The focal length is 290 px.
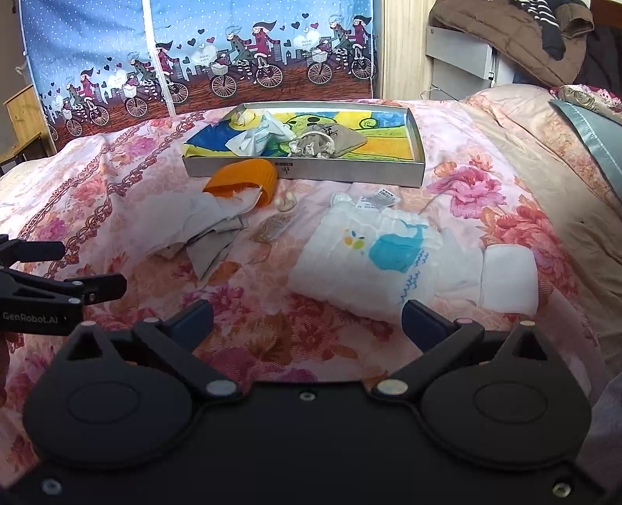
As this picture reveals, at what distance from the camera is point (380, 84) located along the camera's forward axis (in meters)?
1.053

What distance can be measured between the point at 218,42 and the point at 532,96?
98.6cm

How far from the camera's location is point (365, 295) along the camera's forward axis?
0.212 m

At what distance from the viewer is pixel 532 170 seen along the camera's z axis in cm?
37.2

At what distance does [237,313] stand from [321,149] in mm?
230

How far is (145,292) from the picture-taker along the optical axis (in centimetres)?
24.7

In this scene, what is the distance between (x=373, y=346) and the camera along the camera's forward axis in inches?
7.85

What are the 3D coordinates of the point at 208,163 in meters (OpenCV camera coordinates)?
(-0.142, -0.111, 0.374)

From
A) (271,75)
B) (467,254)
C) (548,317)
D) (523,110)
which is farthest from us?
(271,75)

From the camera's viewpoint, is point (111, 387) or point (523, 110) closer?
point (111, 387)

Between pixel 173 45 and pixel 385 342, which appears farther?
pixel 173 45

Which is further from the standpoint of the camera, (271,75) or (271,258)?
(271,75)

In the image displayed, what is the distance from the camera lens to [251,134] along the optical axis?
0.415m

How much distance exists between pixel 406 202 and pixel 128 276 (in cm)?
31.9

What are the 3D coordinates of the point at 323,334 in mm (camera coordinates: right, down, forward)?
(9, 69, 209)

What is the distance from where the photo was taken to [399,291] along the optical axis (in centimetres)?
20.7

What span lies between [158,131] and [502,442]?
0.741 meters

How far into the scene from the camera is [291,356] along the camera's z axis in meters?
0.198

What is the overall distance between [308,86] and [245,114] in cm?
56.7

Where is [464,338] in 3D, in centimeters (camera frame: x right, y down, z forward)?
(4.7, 2.9, 7.6)

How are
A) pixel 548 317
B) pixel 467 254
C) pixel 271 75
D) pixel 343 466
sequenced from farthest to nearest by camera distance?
pixel 271 75
pixel 467 254
pixel 548 317
pixel 343 466

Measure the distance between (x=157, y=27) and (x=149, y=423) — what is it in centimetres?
111.5

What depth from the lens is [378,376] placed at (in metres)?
0.182
